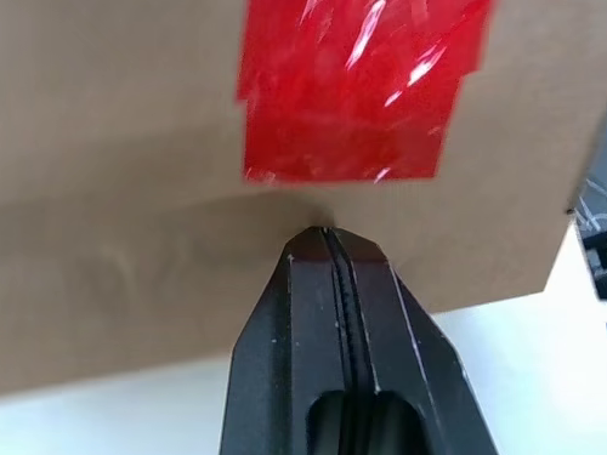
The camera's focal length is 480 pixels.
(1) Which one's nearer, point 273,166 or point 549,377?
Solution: point 273,166
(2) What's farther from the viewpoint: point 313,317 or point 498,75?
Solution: point 498,75
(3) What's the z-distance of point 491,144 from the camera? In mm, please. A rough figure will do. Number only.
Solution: 96
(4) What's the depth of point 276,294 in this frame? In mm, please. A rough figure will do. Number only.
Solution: 71
